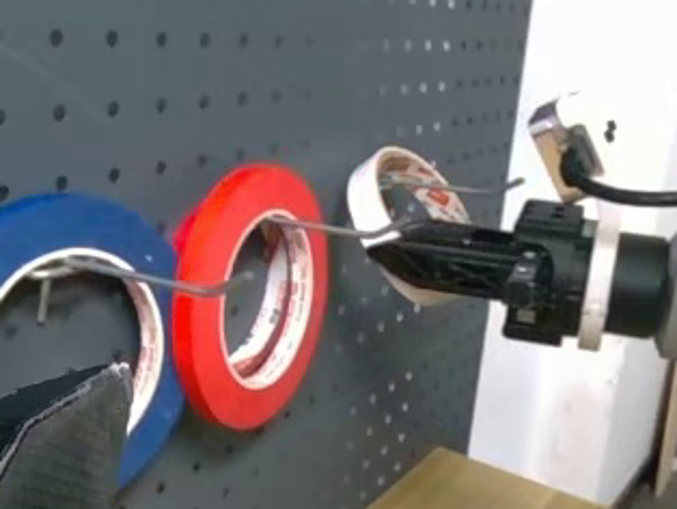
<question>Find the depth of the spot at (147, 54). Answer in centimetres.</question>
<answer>33.3 centimetres</answer>
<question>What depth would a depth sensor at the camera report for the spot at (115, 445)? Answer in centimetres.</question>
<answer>10.1 centimetres</answer>
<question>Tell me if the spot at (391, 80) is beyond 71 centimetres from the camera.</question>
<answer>no</answer>
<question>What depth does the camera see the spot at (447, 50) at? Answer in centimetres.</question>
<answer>54.0 centimetres</answer>
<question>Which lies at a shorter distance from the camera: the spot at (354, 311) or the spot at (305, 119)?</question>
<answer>the spot at (305, 119)</answer>
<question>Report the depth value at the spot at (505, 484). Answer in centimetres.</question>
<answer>60.0 centimetres</answer>
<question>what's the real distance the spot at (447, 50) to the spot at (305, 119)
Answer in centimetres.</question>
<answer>15.2 centimetres</answer>
